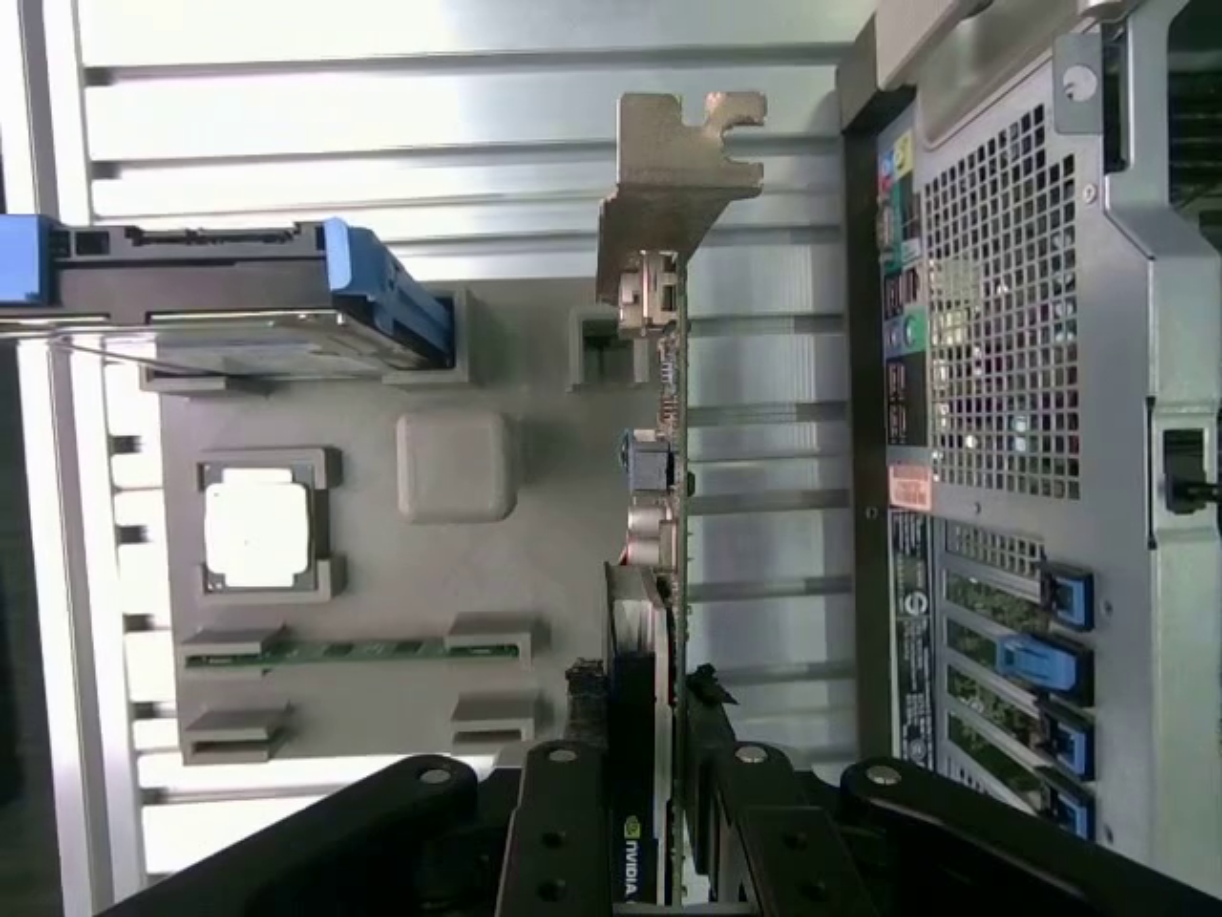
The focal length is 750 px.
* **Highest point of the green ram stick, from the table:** 3.3 cm
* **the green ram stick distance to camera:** 31.2 cm
